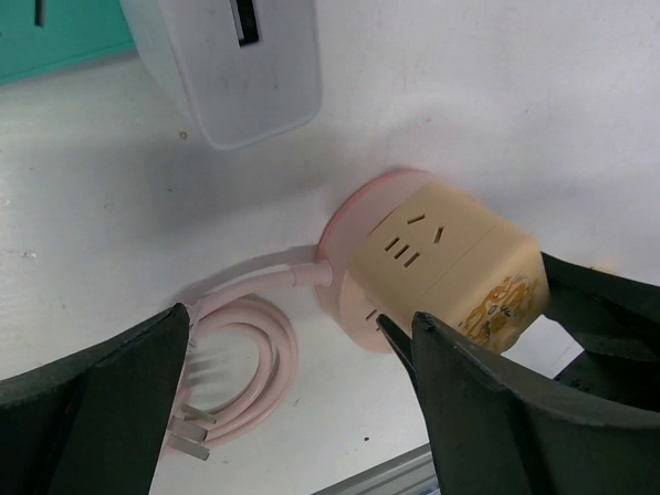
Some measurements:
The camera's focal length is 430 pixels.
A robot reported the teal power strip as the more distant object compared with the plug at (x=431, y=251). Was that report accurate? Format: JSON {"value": "no"}
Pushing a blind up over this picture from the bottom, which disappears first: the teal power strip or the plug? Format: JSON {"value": "the plug"}
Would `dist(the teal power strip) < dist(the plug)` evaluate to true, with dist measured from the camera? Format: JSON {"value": "yes"}
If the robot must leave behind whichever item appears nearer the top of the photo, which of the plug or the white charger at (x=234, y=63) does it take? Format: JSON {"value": "the plug"}
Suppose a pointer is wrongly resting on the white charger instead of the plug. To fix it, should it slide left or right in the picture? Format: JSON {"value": "right"}
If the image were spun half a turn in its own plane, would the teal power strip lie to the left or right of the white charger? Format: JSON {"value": "right"}
